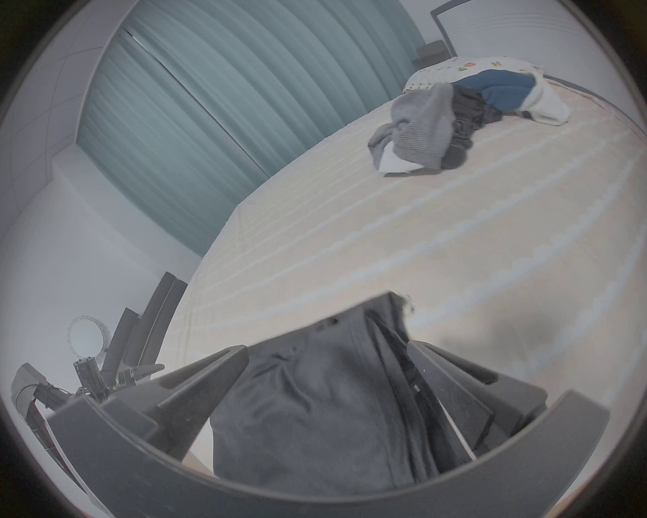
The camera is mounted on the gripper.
[INFO] the spot at column 272, row 112 distance from viewpoint (m): 1.062
[INFO] the spot at column 169, row 218 distance from viewpoint (m): 1.674
[INFO] the spot at column 365, row 120 distance from viewpoint (m): 0.753
[INFO] the spot at column 478, row 292 distance from viewpoint (m): 0.127
[INFO] the spot at column 245, row 146 distance from viewpoint (m): 1.238
[INFO] the spot at column 190, row 357 distance from viewpoint (m): 0.367
